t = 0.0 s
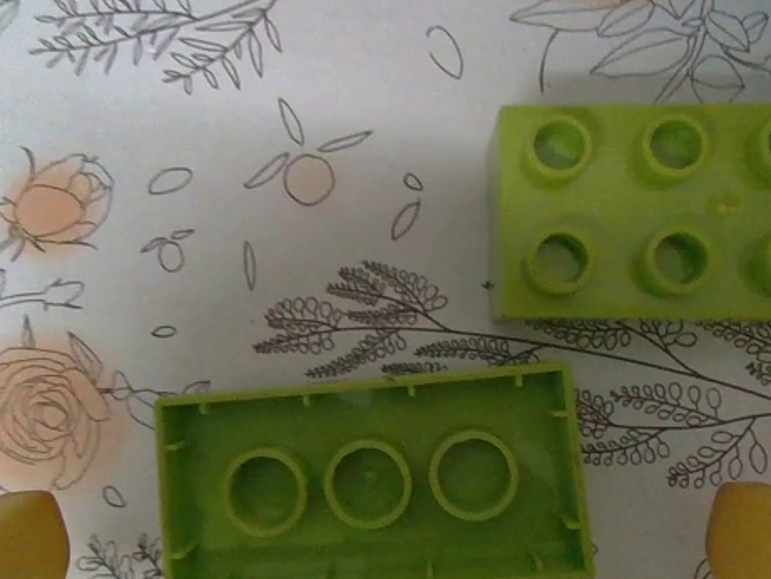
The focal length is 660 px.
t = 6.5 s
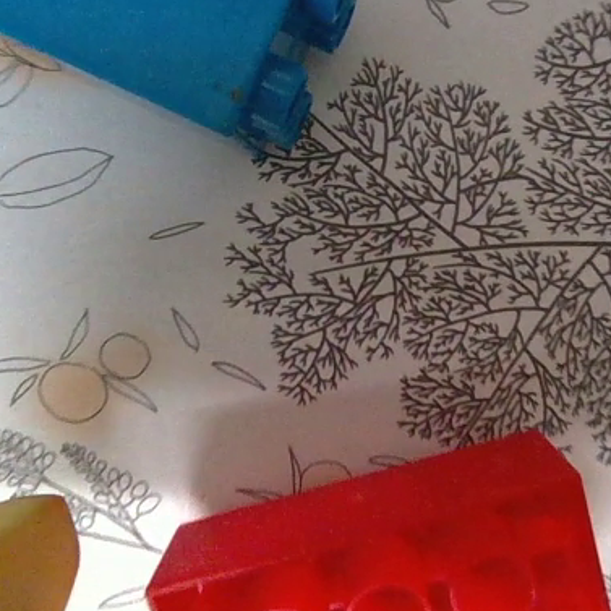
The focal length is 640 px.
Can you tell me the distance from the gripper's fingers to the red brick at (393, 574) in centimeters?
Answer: about 0.8cm
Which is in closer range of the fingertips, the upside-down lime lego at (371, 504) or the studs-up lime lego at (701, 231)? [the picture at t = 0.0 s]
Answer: the upside-down lime lego
